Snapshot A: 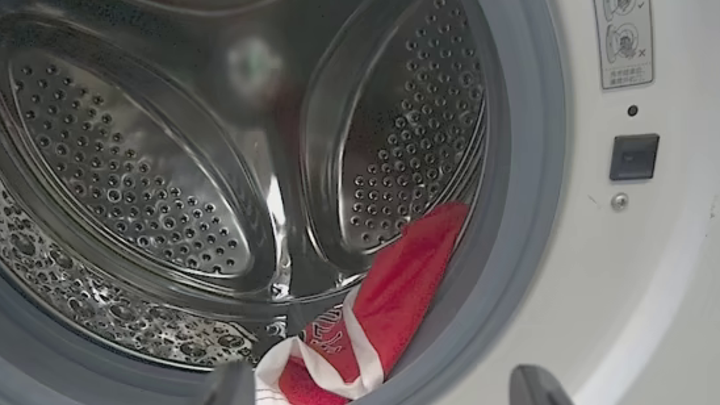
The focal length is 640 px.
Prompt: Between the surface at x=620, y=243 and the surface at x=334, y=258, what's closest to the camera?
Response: The surface at x=620, y=243

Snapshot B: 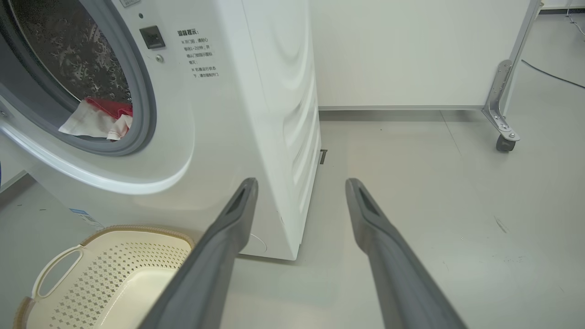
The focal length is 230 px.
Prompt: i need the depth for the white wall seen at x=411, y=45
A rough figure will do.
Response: 672mm

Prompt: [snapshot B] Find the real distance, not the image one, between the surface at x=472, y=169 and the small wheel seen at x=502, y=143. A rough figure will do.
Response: 137mm

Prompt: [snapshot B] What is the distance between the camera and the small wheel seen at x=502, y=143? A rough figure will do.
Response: 645mm

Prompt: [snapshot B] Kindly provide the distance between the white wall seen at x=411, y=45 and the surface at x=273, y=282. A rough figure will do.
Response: 781mm

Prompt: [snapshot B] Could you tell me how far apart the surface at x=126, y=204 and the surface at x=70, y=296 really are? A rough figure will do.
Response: 209mm

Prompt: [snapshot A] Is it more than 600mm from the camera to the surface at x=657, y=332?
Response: Nope

